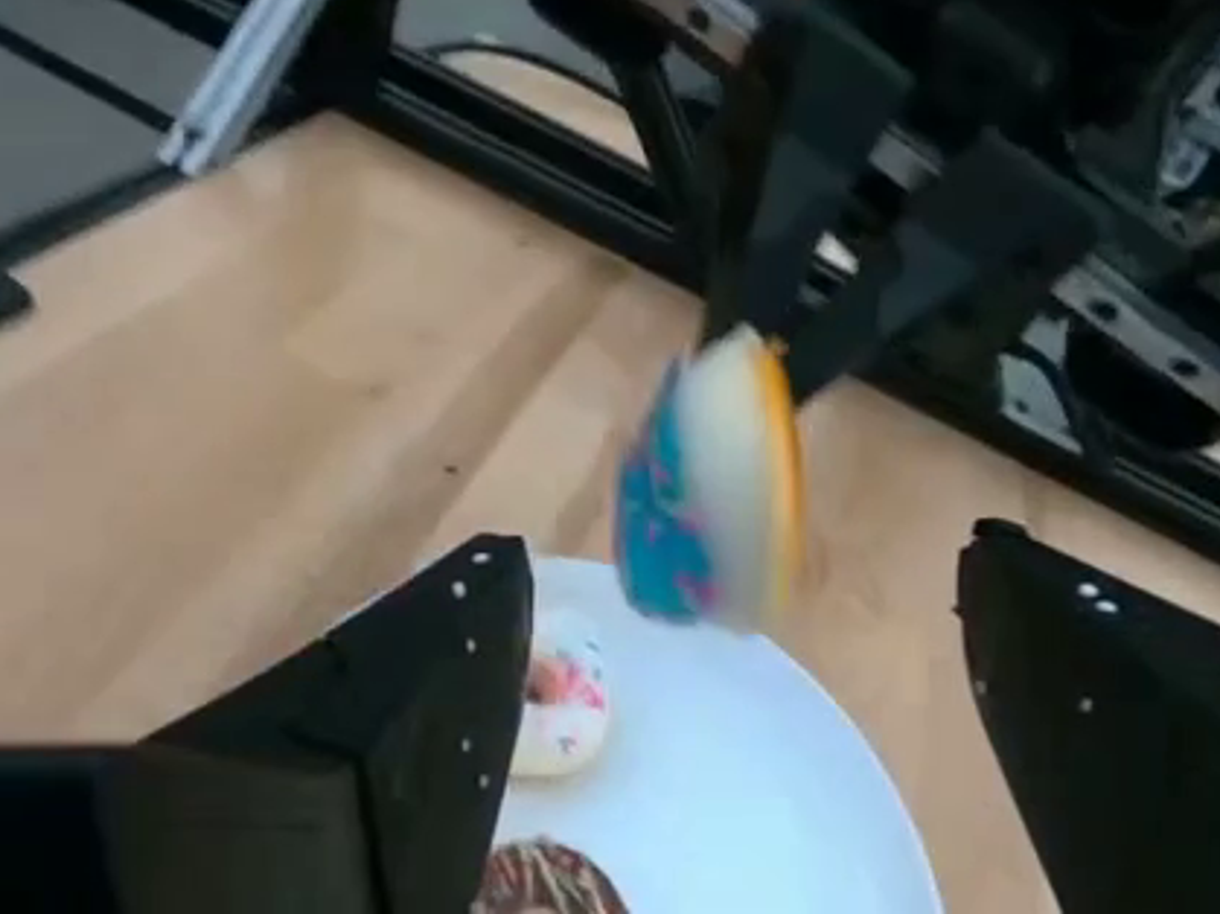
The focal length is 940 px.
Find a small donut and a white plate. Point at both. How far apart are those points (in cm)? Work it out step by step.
Small donut: at (569, 700), depth ≈ 26.6 cm
White plate: at (738, 813), depth ≈ 28.0 cm
Offset across the image ≈ 6.2 cm
Depth offset = 28.0 - 26.6 = 1.4 cm
Total distance = √(offset across the image² + depth offset²) = √(6.2² + 1.4²) = 6.4 cm
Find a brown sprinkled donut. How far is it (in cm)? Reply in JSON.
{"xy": [543, 874], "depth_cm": 22.9}
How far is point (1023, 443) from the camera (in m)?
0.49
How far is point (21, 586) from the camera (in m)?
0.26
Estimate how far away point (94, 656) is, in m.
0.25
